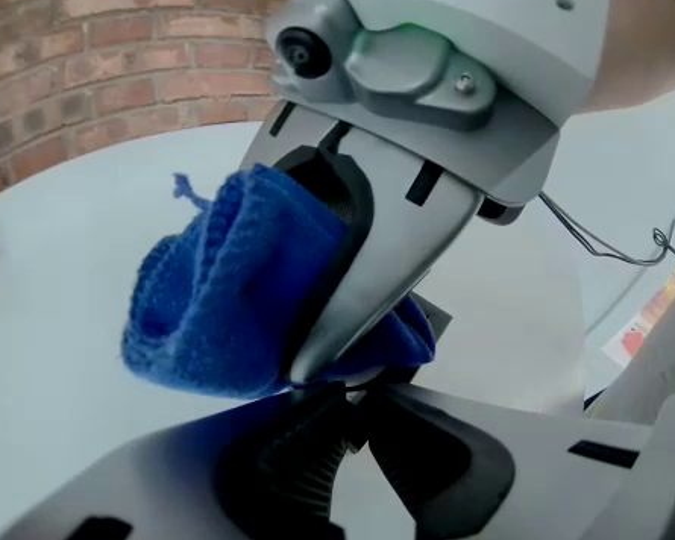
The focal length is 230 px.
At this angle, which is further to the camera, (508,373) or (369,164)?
(508,373)

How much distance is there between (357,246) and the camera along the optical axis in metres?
0.091

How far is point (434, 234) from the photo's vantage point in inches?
3.09

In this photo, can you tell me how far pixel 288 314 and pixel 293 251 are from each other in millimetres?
27

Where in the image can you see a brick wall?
[94, 53]

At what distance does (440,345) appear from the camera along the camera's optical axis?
0.474 ft

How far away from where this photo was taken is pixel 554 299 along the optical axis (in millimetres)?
189

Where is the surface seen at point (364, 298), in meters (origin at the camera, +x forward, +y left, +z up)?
(0.091, -0.011, -0.011)

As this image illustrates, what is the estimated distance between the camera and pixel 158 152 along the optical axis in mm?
306

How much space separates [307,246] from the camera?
0.089 meters

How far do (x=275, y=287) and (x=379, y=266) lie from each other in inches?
1.60

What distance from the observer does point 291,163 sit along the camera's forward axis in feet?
0.343

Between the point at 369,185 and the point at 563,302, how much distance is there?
0.869 feet

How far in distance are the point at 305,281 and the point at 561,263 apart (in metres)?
0.374

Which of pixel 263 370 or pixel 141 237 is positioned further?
pixel 141 237

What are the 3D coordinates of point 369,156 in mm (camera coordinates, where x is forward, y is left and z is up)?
(91, -13, 48)

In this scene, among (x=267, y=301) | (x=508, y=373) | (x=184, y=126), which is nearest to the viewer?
(x=267, y=301)

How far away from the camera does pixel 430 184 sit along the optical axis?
0.262 feet

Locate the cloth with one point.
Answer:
(223, 305)
